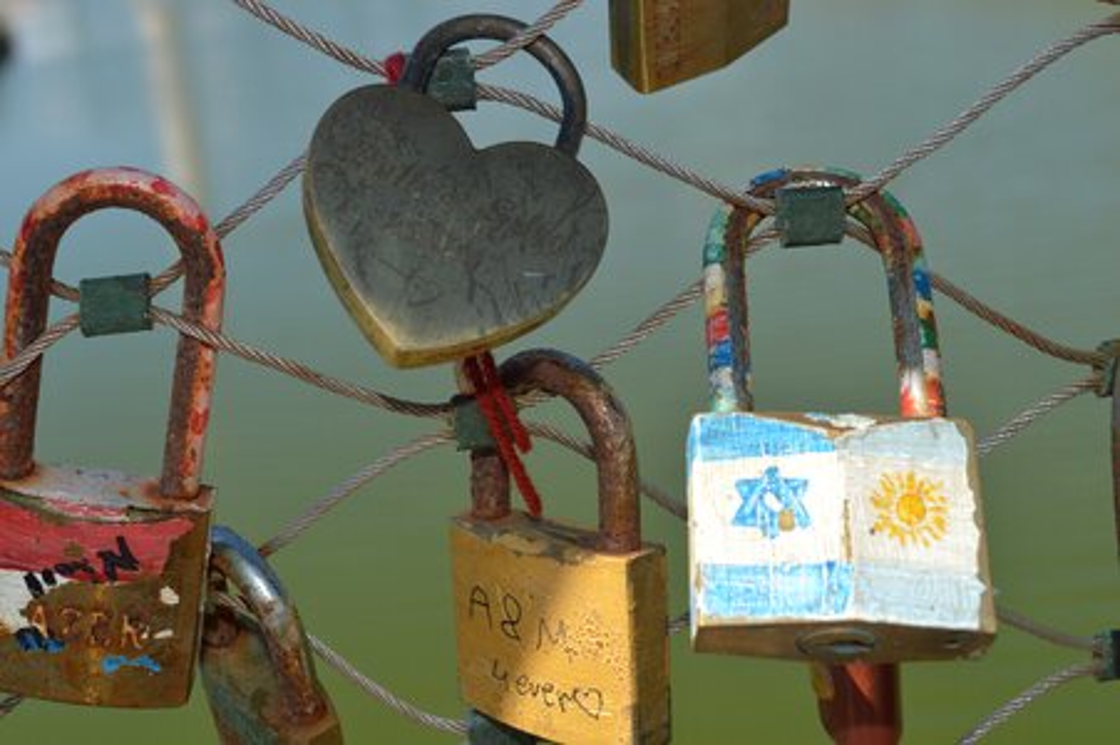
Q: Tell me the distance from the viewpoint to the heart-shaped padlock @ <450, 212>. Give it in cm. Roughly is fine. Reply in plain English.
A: The heart-shaped padlock @ <450, 212> sits about 48 cm away.
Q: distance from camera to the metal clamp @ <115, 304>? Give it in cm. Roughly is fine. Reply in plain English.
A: Around 49 cm.
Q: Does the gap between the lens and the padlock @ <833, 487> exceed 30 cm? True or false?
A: true
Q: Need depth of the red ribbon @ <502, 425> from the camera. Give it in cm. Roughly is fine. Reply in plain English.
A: Close to 50 cm.
